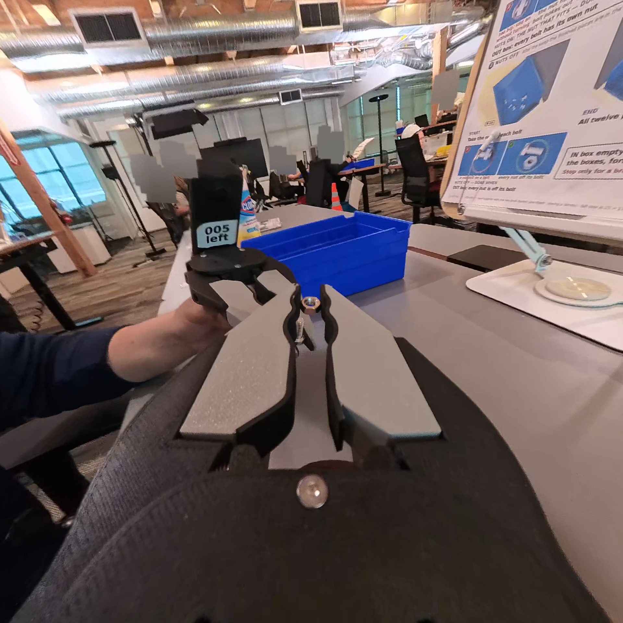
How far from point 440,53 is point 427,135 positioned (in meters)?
2.020

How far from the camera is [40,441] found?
0.390 m

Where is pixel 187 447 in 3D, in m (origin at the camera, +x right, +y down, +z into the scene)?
(-0.029, 0.032, 0.060)

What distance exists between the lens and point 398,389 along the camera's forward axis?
0.075 metres

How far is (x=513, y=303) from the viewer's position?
0.360 metres

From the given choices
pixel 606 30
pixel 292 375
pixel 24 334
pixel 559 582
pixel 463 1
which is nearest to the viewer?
pixel 559 582

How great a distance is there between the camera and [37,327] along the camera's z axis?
2.587 meters

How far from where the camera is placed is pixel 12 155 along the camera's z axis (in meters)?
3.550

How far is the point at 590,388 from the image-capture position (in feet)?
0.770

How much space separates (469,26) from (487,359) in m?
7.445

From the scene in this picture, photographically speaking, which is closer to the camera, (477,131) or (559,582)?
(559,582)

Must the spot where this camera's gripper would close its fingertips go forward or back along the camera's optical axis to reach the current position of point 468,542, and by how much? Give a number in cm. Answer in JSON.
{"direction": "back", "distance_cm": 10.9}

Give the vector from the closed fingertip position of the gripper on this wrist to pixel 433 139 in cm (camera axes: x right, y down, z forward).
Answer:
(137.4, -191.3, 277.9)

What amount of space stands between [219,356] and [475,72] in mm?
488

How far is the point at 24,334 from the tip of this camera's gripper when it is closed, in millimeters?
412

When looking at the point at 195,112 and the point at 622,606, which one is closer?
the point at 622,606

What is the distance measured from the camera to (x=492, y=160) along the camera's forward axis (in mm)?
330

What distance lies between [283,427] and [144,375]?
1.114 ft

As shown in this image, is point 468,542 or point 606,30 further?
point 606,30

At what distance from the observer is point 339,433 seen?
78mm

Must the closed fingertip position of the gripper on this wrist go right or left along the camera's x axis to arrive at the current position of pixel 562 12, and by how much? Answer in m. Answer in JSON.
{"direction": "right", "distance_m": 0.246}

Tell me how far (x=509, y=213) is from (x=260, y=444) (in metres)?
0.358

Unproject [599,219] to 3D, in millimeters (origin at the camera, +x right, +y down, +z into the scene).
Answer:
(254, -81, 230)

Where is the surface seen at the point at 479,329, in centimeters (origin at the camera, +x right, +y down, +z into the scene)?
(21.2, 2.3, 33.1)

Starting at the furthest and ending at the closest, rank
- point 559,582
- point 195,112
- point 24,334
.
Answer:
point 195,112 → point 24,334 → point 559,582

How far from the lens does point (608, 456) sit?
187 mm

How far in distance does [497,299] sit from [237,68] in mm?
6424
